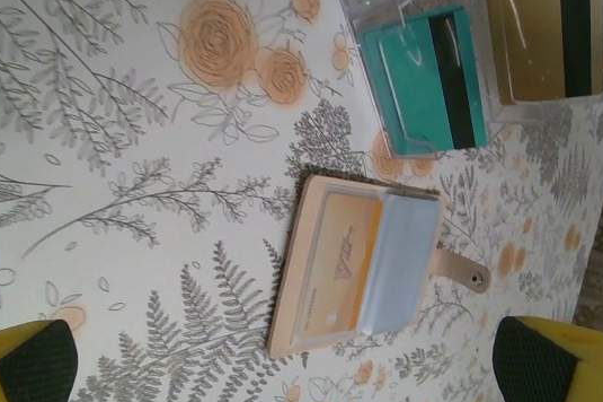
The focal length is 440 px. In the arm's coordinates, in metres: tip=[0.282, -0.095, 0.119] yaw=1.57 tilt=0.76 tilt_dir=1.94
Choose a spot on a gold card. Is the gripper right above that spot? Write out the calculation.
Gold card: at (548, 31)
Going straight down, the gripper lands at: (101, 228)
Error right in the picture: about 0.219 m
Error up in the picture: about 0.080 m
Picture right, in the arm's axes = (cos(yaw), sin(yaw)) = (cos(1.57), sin(1.57)) = (0.001, 1.000)
Picture up, in the arm's axes = (-sin(yaw), cos(yaw)) = (-1.000, 0.001)
Move = error right * picture right + error up * picture up = 0.219 * (0.001, 1.000) + 0.080 * (-1.000, 0.001) = (-0.080, 0.219) m
Goal = tip + move = (0.282, -0.095) + (-0.080, 0.219) = (0.202, 0.124) m
Length of the move = sqrt((-0.080)^2 + 0.219^2) = 0.233 m
Lined up (within 0.02 m)? 0.233 >= 0.02, so no
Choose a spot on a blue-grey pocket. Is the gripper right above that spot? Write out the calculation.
Blue-grey pocket: at (407, 265)
Going straight down, the gripper lands at: (101, 228)
Error right in the picture: about 0.205 m
Error up in the picture: about -0.072 m
Picture right, in the arm's axes = (cos(yaw), sin(yaw)) = (cos(1.57), sin(1.57)) = (0.001, 1.000)
Picture up, in the arm's axes = (-sin(yaw), cos(yaw)) = (-1.000, 0.001)
Move = error right * picture right + error up * picture up = 0.205 * (0.001, 1.000) + (-0.072) * (-1.000, 0.001) = (0.072, 0.205) m
Goal = tip + move = (0.282, -0.095) + (0.072, 0.205) = (0.354, 0.110) m
Length of the move = sqrt(0.072^2 + 0.205^2) = 0.217 m
Lined up (within 0.02 m)? 0.217 >= 0.02, so no
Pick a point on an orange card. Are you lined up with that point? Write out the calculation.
Orange card: at (336, 262)
Going straight down, the gripper lands at: (101, 228)
Error right in the picture: about 0.131 m
Error up in the picture: about -0.049 m
Picture right, in the arm's axes = (cos(yaw), sin(yaw)) = (cos(1.57), sin(1.57)) = (0.001, 1.000)
Picture up, in the arm's axes = (-sin(yaw), cos(yaw)) = (-1.000, 0.001)
Move = error right * picture right + error up * picture up = 0.131 * (0.001, 1.000) + (-0.049) * (-1.000, 0.001) = (0.049, 0.131) m
Goal = tip + move = (0.282, -0.095) + (0.049, 0.131) = (0.331, 0.036) m
Length of the move = sqrt(0.049^2 + 0.131^2) = 0.140 m
Lined up (within 0.02 m)? 0.140 >= 0.02, so no
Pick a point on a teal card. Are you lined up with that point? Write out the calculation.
Teal card: at (424, 76)
Going straight down, the gripper lands at: (101, 228)
Error right in the picture: about 0.168 m
Error up in the picture: about 0.057 m
Picture right, in the arm's axes = (cos(yaw), sin(yaw)) = (cos(1.57), sin(1.57)) = (0.001, 1.000)
Picture up, in the arm's axes = (-sin(yaw), cos(yaw)) = (-1.000, 0.001)
Move = error right * picture right + error up * picture up = 0.168 * (0.001, 1.000) + 0.057 * (-1.000, 0.001) = (-0.057, 0.168) m
Goal = tip + move = (0.282, -0.095) + (-0.057, 0.168) = (0.225, 0.073) m
Length of the move = sqrt((-0.057)^2 + 0.168^2) = 0.177 m
Lined up (within 0.02 m)? 0.177 >= 0.02, so no
